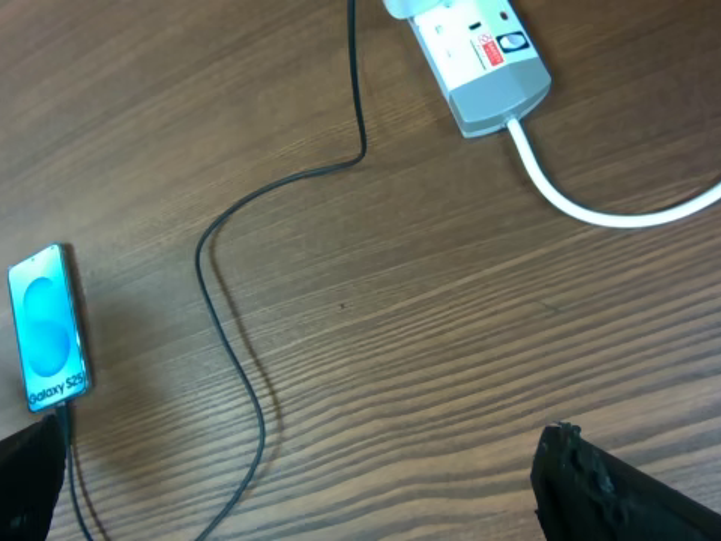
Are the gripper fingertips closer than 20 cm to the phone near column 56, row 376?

no

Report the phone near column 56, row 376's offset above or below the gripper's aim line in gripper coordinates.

down: 19.2 cm

